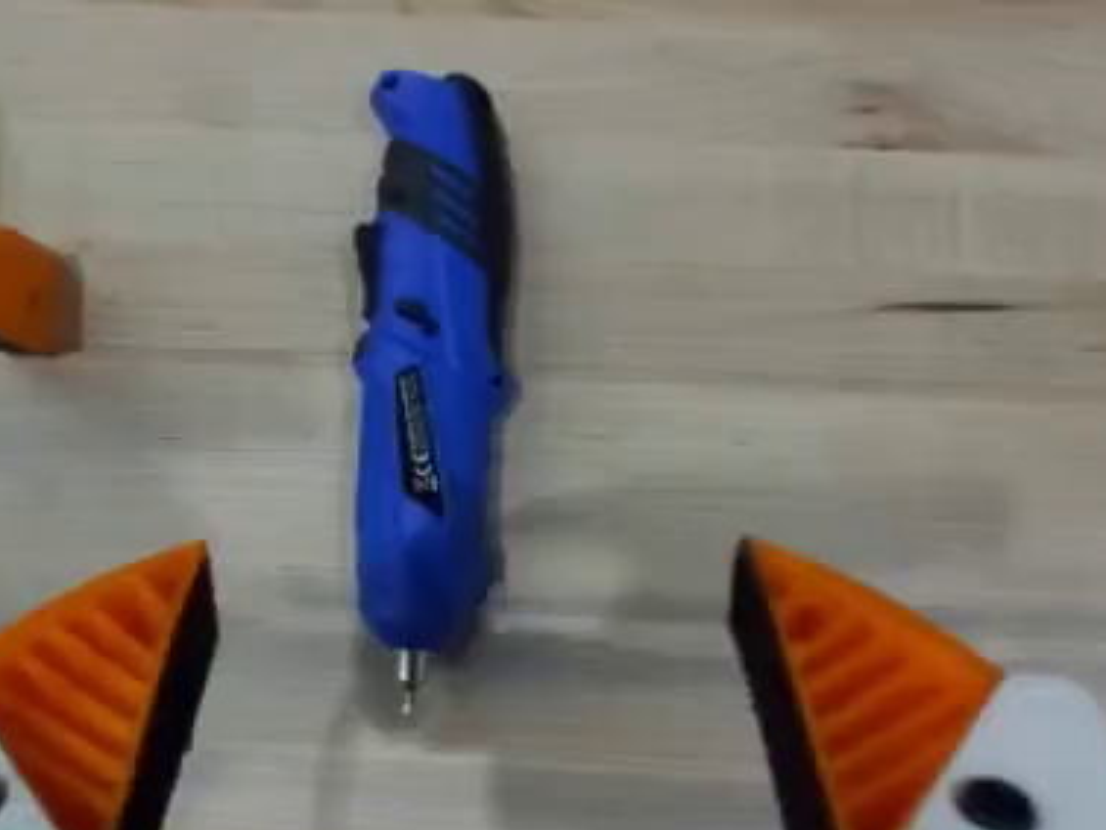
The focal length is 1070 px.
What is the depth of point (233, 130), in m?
0.41
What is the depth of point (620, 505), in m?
0.40
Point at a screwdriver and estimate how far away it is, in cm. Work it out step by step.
Position in the image: (426, 353)
Opposite edges: (434, 74), (434, 652)
Size in pixels = 652 − 74 = 578 px
True size ≈ 20.0 cm
Distance from the camera = focal length × true size / size in pixels = 1070 × 20.0 / 578 = 37.0 cm
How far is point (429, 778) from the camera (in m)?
0.40
